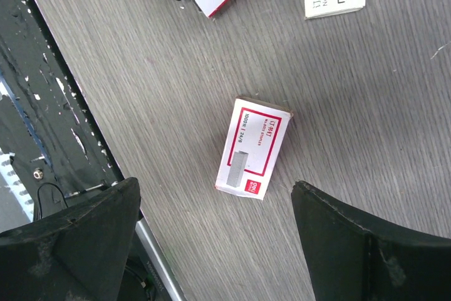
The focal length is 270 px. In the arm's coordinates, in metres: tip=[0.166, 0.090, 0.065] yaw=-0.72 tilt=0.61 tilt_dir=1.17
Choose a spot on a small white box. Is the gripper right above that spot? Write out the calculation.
Small white box: pixel (259, 118)
Where the gripper would land: (229, 161)
Error right in the image ≈ 0.019 m
Error up in the image ≈ 0.031 m
Image right, in the arm's axes = (cos(yaw), sin(yaw)) = (cos(-0.72), sin(-0.72)) = (0.752, -0.659)
Image up, in the arm's axes = (-sin(yaw), cos(yaw)) = (0.659, 0.752)
Move = error right × image right + error up × image up = 0.019 × (0.752, -0.659) + 0.031 × (0.659, 0.752) = (0.035, 0.011) m
New position = tip + move = (0.166, 0.090) + (0.035, 0.011) = (0.201, 0.101) m
Distance to move = √(0.035² + 0.011²) = 0.037 m
Lined up (within 0.02 m)? 0.037 ≥ 0.02, so no
